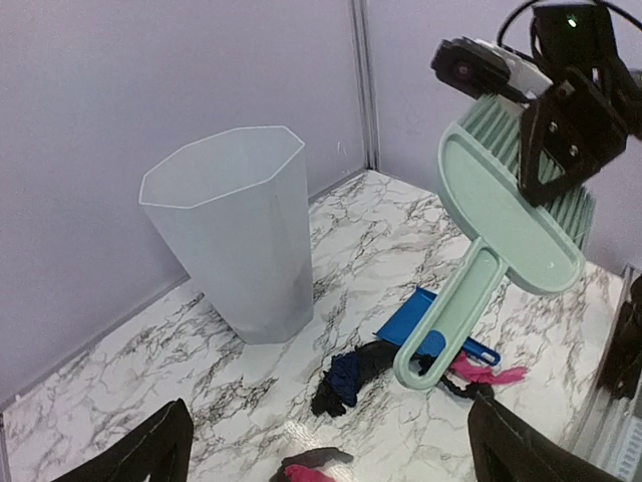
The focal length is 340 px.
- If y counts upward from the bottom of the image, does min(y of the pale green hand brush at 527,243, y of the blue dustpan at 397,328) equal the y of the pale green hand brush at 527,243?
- No.
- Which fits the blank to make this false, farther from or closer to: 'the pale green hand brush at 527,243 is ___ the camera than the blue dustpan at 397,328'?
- Farther from.
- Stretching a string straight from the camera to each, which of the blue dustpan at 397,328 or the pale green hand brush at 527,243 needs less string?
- The pale green hand brush.
